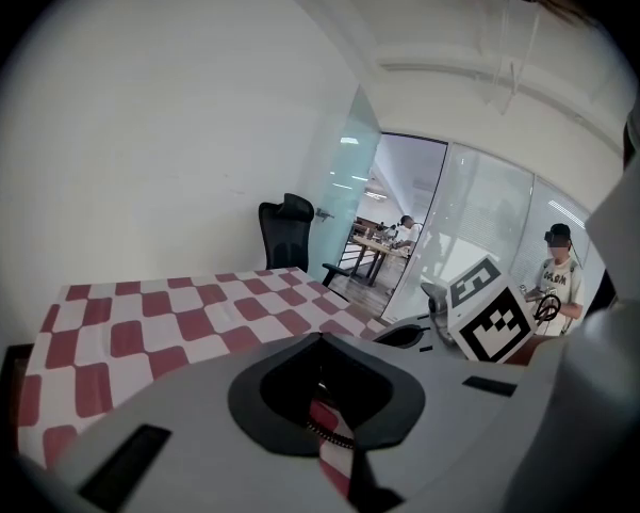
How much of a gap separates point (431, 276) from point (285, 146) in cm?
202.3

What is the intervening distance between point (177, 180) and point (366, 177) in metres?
2.049

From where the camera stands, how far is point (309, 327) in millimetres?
381

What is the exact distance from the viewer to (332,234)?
1874 millimetres

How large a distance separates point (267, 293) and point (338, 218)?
1.521 metres

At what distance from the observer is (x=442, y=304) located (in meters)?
0.145

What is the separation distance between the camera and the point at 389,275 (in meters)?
3.167

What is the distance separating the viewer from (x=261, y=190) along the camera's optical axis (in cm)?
101.7

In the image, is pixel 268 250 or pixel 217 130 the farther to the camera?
pixel 268 250

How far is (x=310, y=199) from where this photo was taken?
4.661 ft

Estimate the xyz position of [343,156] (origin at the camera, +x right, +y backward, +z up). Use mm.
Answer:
(235, -1447, 1005)

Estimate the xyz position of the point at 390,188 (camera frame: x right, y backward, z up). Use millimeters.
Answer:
(1132, -2351, 1097)

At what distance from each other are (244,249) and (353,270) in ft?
8.155

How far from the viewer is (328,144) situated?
128.7 centimetres

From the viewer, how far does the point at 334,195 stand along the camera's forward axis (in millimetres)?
1607

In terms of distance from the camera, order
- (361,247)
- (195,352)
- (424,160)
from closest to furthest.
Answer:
(195,352) < (424,160) < (361,247)

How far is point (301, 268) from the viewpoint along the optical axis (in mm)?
1322

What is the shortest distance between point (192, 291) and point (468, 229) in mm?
2309

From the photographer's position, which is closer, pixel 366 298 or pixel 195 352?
pixel 195 352

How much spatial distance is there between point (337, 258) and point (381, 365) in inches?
86.09

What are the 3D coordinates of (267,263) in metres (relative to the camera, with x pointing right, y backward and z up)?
(-0.352, -1.055, -0.051)

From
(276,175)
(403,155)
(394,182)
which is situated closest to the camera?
(276,175)

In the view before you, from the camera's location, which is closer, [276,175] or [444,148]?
[276,175]
